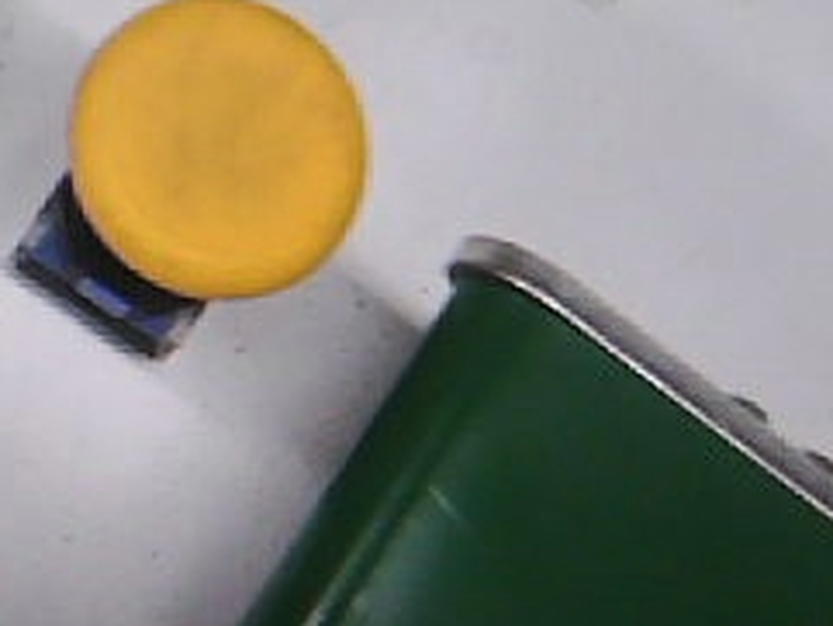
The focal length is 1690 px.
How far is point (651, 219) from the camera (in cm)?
30.3
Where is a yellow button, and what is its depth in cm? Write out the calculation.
Pixel: (216, 136)
Edge pixels: (70, 146), (364, 146)
Apparent size = 364 - 70 = 294 px
Real size ≈ 3.7 cm
Depth = focal length × real size / apparent size = 1690 × 3.7 / 294 = 21.3 cm
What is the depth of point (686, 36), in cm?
30.7
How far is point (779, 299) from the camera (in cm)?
30.8
